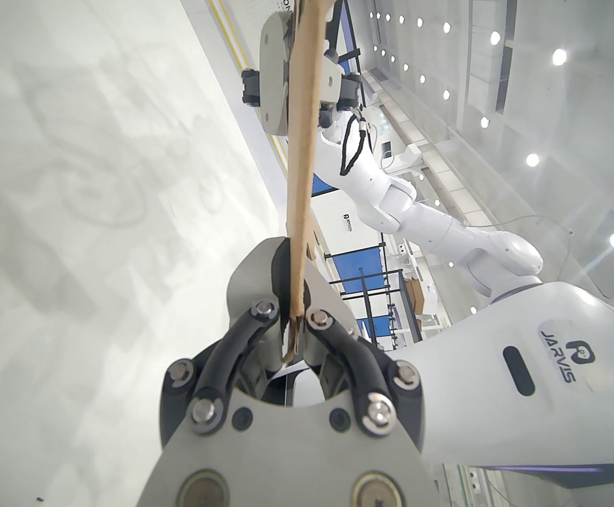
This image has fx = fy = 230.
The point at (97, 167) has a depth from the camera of 197 millimeters.
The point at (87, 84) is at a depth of 195 millimeters.
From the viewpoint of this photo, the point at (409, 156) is 5366 millimeters away.
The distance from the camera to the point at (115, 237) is 204 millimeters.
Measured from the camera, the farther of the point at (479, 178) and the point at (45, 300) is the point at (479, 178).
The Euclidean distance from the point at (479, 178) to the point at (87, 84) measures 5761 millimeters.
